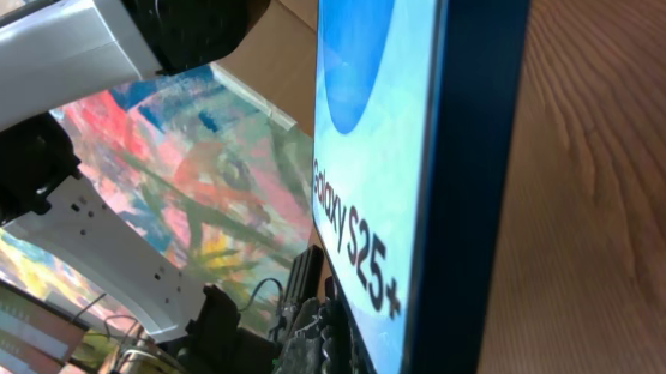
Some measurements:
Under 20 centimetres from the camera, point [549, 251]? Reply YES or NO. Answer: NO
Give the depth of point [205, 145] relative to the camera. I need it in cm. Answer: ~103.9 centimetres
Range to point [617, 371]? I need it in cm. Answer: ~22.6 centimetres
